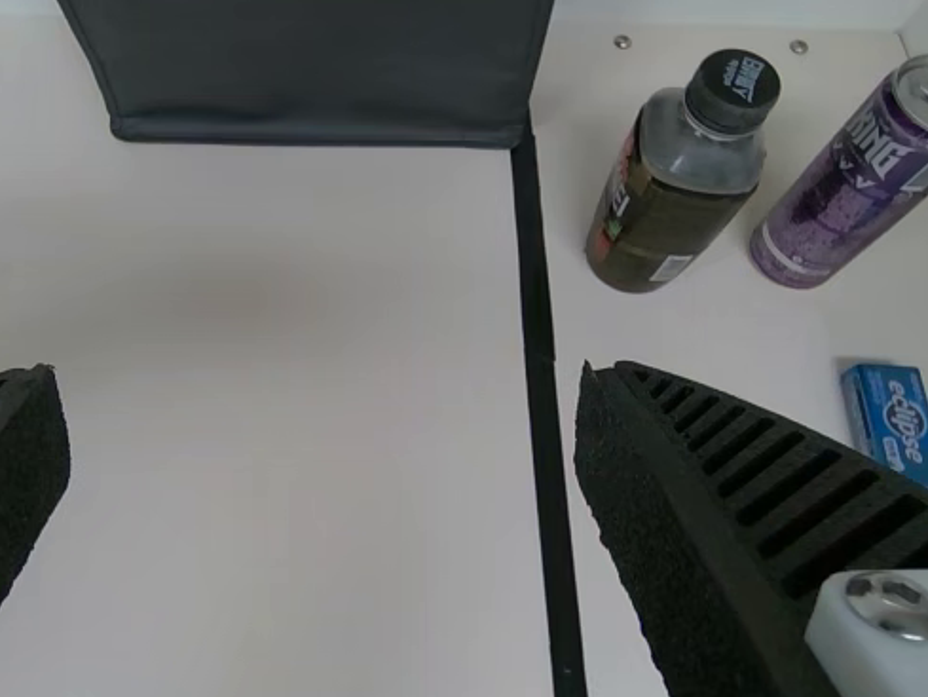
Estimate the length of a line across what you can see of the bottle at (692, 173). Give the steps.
True size ≈ 6.9 cm
Edges: (625, 144), (747, 198)
Size in pixels = √((747 - 625)² + (198 - 144)²) = 133 px
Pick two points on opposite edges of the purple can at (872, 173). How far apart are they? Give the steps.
True size ≈ 5.7 cm
Edges: (837, 133), (906, 212)
Size in pixels = √((906 - 837)² + (212 - 133)²) = 105 px
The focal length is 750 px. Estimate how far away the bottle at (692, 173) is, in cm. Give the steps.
Distance from the camera = focal length · true size / size in pixels = 750 · 6.9 / 133 = 38.9 cm
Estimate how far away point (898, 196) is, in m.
0.398
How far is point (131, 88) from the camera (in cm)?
49.2
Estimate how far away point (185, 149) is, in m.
0.536
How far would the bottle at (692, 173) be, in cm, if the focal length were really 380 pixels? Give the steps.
Distance from the camera = focal length · true size / size in pixels = 380 · 6.9 / 133 = 19.7 cm
